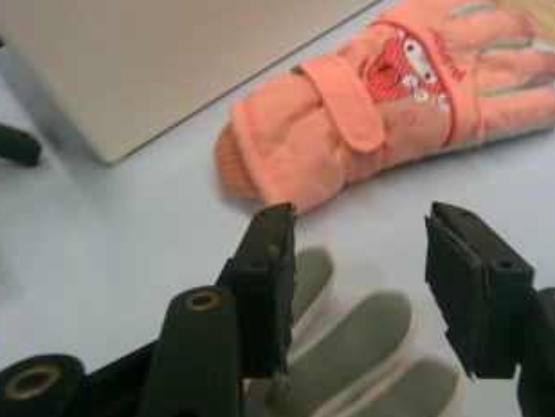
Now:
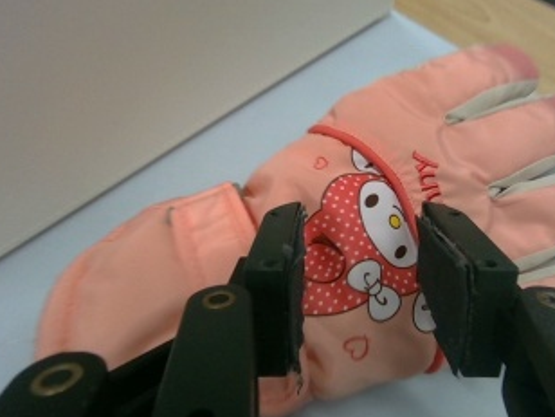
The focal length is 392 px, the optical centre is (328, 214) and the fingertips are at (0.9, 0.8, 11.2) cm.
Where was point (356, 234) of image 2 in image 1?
[403, 63]
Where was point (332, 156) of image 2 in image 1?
[385, 31]
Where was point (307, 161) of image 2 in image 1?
[371, 35]
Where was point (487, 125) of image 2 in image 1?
[470, 18]
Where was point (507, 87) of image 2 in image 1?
[481, 3]
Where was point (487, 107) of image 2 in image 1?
[470, 10]
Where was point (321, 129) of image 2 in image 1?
[377, 22]
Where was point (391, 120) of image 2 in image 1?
[416, 14]
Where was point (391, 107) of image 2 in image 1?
[415, 9]
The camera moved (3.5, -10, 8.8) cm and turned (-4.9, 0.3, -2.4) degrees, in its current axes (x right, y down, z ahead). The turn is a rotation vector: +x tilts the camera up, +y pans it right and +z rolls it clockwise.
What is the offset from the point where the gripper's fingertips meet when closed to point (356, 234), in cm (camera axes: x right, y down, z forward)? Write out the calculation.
In image 1: (403, 63)
Lens distortion: small
With the camera's turn undone = (403, 63) rotated by (4.9, -0.3, 2.4) degrees = (411, 27)
Disparity in y = 27 - 234 = -207 px
Pixels from centre = 27 - 214 = -187 px
Depth = (focal length · move down - pixels from centre · move ahead) / disparity = (392 · (-10) - (-187) · 8.8) / (-207) = (-3920 - (-1645.6)) / (-207) = -2274.4 / (-207) = 11.0 cm
Right of the camera = (x - centre x) · depth / focal length = (356 - 328) · 11.0 / 392 = 0.8 cm
Down from the camera = (y - centre y) · depth / focal length = (234 - 214) · 11.0 / 392 = 0.6 cm
Offset = (right, down, depth) - fingertips = (0.8, 0.6, 11.0) - (0.9, 0.8, 11.2) = (-0.1, -0.2, -0.2) cm
Would closing now pinch that exact spot? yes
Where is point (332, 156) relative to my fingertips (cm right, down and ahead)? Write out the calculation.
In image 1: (385, 31)
Lens distortion: small
With the camera's turn undone = (385, 31) rotated by (4.9, -0.3, 2.4) degrees = (394, -9)
Disparity in y = -9 - 156 = -165 px
Pixels from centre = -9 - 214 = -223 px
Depth = (focal length · move down - pixels from centre · move ahead) / disparity = (392 · (-10) - (-223) · 8.8) / (-165) = (-3920 - (-1962.4)) / (-165) = -1957.6 / (-165) = 11.9 cm
Right of the camera = (x - centre x) · depth / focal length = (332 - 328) · 11.9 / 392 = 0.1 cm
Down from the camera = (y - centre y) · depth / focal length = (156 - 214) · 11.9 / 392 = -1.8 cm
Offset = (right, down, depth) - fingertips = (0.1, -1.8, 11.9) - (0.9, 0.8, 11.2) = (-0.8, -2.6, 0.7) cm
Would closing now pinch that exact spot? no
